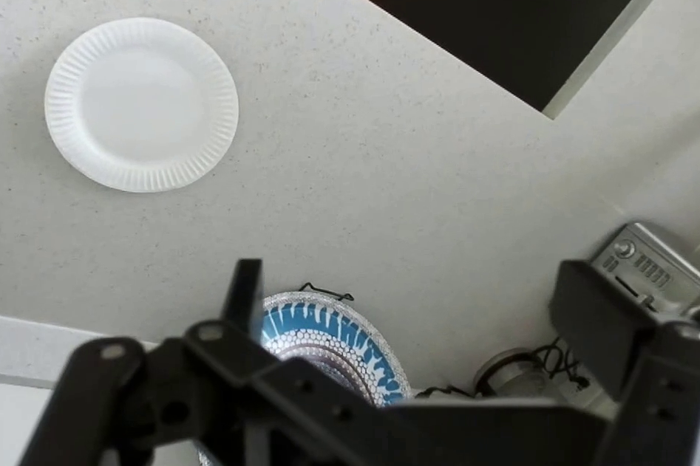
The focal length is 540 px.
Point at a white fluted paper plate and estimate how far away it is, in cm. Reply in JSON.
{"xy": [140, 107], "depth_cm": 66.6}
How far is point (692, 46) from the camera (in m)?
0.859
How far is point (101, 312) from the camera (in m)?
0.841
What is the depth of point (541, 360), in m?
1.250
